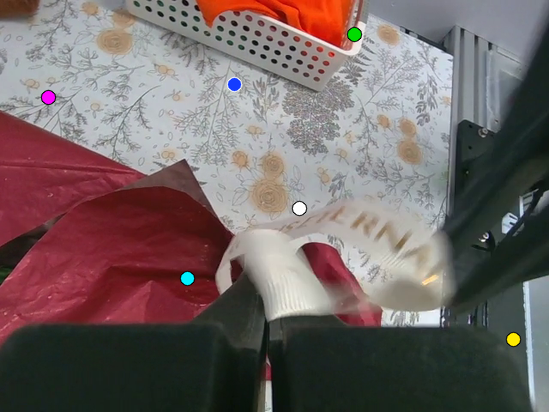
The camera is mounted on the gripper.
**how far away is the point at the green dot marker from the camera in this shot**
It's about 45.0 cm away.

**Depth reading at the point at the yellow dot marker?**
Around 44.1 cm.

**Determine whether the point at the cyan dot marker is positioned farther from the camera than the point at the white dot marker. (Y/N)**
N

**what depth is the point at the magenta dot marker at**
I'd say 39.5 cm.

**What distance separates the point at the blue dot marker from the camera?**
The point at the blue dot marker sits about 47.2 cm away.

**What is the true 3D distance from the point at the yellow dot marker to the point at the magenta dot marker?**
Estimated: 60.4 cm.

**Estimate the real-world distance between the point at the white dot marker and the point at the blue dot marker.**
Estimated: 18.1 cm.

